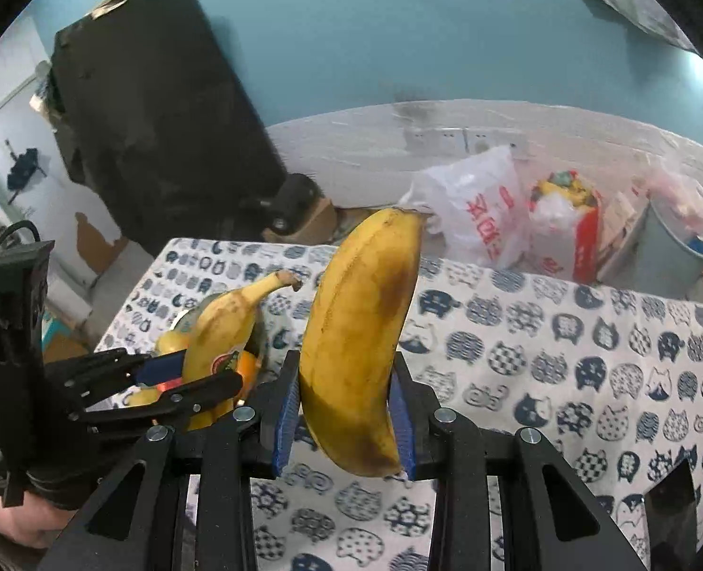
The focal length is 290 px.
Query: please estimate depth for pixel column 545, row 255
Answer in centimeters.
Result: approx. 56.0 cm
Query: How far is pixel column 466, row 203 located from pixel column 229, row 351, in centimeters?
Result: approx. 62.8 cm
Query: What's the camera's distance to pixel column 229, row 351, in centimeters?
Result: approx. 16.3 cm
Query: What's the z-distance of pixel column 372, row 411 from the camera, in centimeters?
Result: approx. 10.0 cm
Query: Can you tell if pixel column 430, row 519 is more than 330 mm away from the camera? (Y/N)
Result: N
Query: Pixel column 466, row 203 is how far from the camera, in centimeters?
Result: approx. 63.3 cm
